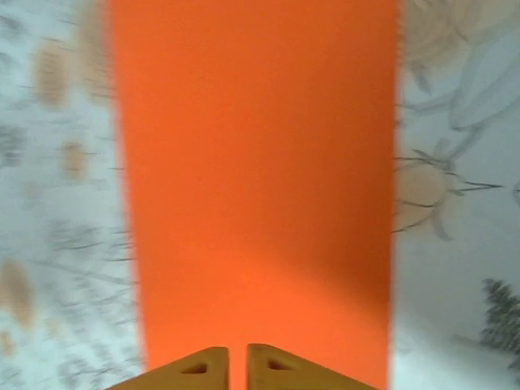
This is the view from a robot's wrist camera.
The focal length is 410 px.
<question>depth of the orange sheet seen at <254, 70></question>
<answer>11.1 cm</answer>
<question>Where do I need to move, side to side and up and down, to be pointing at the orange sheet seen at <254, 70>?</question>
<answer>0.4 cm to the right and 5.8 cm up</answer>
